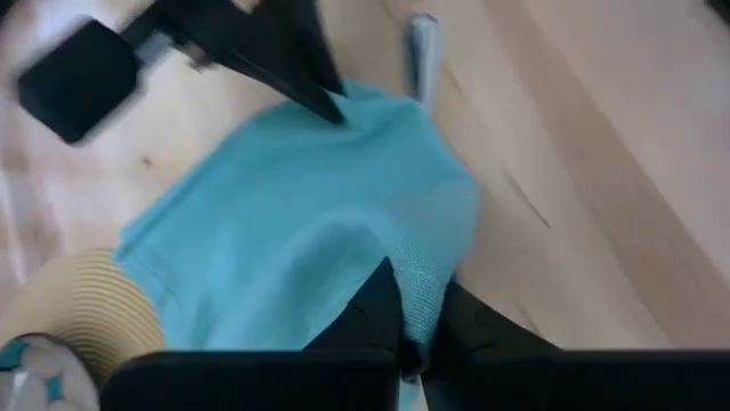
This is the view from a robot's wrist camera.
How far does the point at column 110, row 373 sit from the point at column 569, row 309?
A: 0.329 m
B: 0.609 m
A
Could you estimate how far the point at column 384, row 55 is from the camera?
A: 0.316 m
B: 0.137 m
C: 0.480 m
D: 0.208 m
D
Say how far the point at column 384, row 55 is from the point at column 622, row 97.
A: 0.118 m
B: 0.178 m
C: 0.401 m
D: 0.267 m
A
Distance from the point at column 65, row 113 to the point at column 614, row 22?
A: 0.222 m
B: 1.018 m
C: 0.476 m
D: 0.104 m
A
